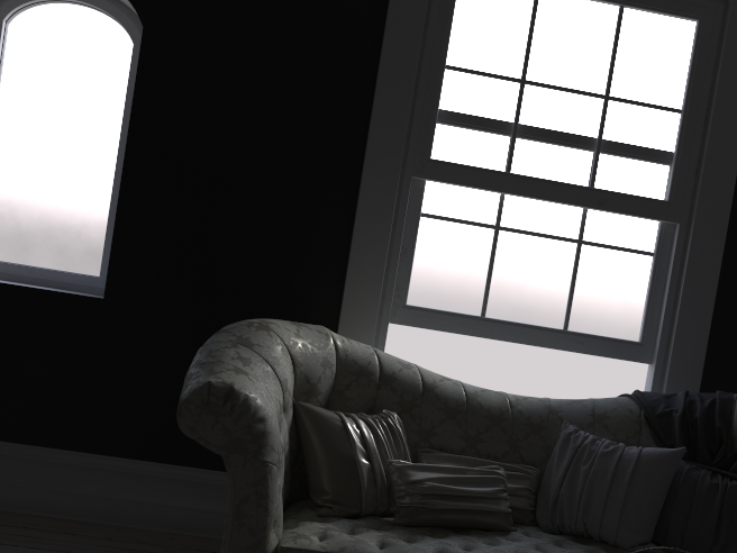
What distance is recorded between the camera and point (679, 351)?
4902 mm

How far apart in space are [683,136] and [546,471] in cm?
189

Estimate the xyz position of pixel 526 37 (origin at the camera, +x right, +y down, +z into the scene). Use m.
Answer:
(0.77, -1.16, 4.94)

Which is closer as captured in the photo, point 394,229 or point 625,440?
point 625,440

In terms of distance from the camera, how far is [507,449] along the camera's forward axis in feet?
14.0

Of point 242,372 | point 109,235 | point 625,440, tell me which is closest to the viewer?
point 242,372

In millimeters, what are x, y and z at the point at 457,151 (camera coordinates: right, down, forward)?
(439, -609, 4912)

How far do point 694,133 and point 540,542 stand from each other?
232cm

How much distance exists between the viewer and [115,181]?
519cm

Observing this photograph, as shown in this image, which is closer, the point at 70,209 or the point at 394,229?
the point at 394,229

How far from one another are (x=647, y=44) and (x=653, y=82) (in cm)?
19

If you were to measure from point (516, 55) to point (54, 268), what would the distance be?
8.41ft

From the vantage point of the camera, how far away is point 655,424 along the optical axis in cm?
431

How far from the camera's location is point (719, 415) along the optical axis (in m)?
4.26

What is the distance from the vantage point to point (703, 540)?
3866 mm

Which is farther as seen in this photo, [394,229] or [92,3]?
[92,3]

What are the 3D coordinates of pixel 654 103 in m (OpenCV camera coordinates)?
(1.43, -0.86, 4.97)

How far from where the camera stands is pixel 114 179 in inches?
205

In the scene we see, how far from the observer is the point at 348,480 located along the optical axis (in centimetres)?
376

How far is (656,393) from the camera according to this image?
4.48 meters

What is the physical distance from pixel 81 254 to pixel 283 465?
2.20 m

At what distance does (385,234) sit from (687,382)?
66.3 inches

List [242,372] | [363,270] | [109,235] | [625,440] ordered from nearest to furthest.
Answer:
[242,372] < [625,440] < [363,270] < [109,235]
